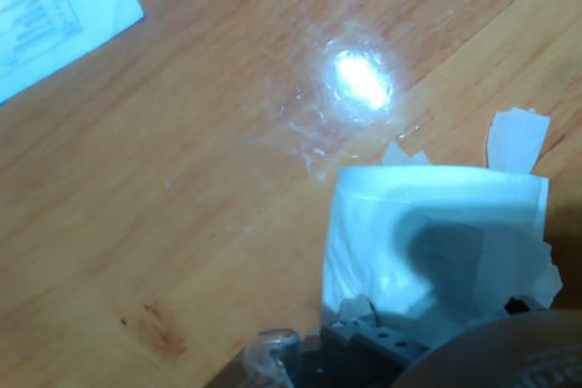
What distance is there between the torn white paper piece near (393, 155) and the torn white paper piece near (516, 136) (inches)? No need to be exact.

3

